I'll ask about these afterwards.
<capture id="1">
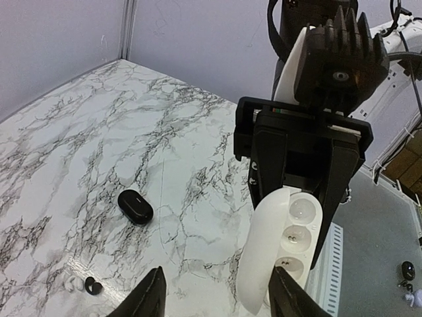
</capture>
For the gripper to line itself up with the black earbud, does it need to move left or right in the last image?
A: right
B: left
B
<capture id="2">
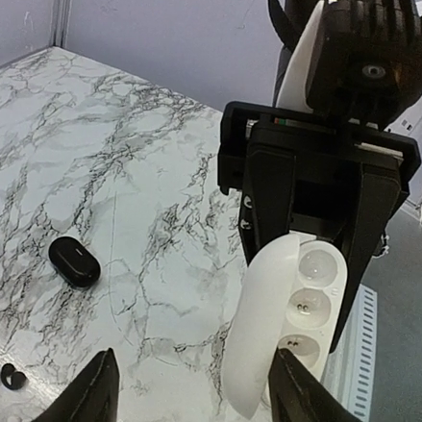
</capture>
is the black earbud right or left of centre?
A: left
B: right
A
